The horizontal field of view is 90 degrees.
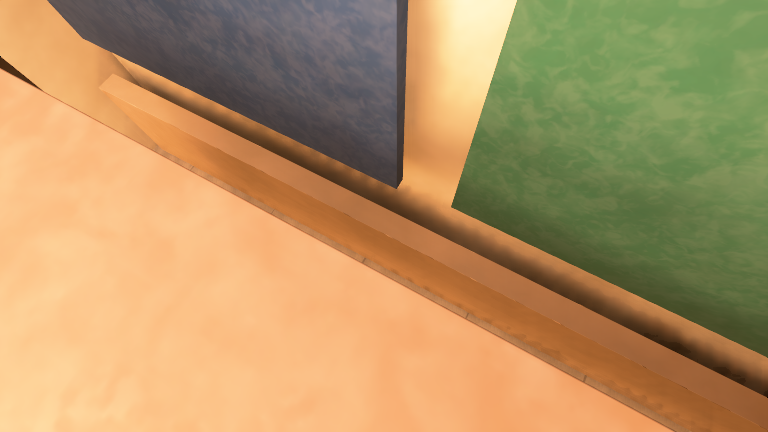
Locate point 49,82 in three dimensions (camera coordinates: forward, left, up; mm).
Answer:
(1708, 1490, 595)

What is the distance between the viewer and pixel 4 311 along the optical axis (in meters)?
0.313

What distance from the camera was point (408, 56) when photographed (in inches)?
34.89

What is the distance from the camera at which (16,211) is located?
13.71 inches

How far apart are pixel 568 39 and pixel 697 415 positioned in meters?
1.685

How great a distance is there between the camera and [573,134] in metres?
0.616

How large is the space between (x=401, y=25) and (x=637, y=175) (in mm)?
455

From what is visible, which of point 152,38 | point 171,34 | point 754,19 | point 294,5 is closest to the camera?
point 754,19

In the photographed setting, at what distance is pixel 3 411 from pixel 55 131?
9.95 inches

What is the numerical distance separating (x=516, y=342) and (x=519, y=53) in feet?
5.372

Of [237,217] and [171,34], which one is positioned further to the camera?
[171,34]

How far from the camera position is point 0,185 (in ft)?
1.179

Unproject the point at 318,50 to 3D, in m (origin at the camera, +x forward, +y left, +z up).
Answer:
(0.767, 0.131, 0.331)

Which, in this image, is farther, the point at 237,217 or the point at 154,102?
the point at 154,102

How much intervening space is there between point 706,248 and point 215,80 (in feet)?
4.130

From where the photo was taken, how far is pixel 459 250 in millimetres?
1484

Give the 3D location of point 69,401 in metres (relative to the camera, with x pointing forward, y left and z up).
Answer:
(0.285, 0.234, -0.138)

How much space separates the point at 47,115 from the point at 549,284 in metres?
1.622

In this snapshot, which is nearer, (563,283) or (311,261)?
(311,261)

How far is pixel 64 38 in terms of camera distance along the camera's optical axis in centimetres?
168.4

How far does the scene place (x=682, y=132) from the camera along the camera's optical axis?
0.516 m

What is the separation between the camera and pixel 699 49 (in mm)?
422

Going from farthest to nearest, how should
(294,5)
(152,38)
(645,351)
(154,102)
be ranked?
(154,102) → (645,351) → (152,38) → (294,5)
